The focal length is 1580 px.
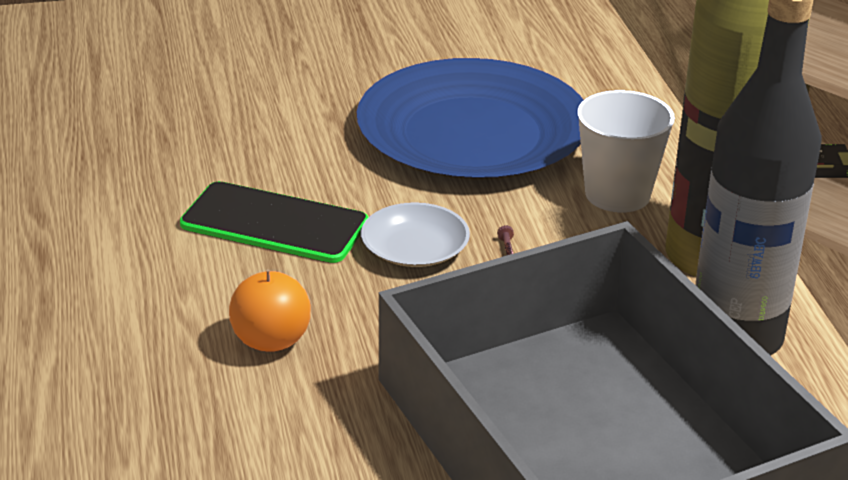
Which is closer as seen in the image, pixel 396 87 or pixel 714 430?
pixel 714 430

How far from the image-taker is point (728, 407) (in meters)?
1.171

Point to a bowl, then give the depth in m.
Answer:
(415, 234), 1.373 m

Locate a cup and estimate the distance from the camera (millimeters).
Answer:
(622,160), 1372 millimeters

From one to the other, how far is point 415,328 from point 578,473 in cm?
15.6

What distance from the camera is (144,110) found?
5.078ft

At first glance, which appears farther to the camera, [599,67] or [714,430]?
[599,67]

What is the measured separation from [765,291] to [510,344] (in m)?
0.202

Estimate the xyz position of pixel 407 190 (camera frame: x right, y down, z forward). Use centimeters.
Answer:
(-1.5, -4.5, 143.8)

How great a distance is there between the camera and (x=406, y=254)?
4.425ft

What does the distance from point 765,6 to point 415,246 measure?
361 mm

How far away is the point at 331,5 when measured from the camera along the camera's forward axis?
1740 mm

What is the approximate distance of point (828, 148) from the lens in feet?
8.840

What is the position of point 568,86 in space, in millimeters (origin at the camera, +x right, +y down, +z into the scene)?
(142, -150, 1553)

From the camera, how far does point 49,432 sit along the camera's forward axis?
1.164 meters

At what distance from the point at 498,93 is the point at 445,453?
53.7cm

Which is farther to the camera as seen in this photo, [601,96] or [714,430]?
[601,96]

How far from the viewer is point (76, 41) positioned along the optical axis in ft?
5.454

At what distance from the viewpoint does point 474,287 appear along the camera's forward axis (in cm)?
120.3
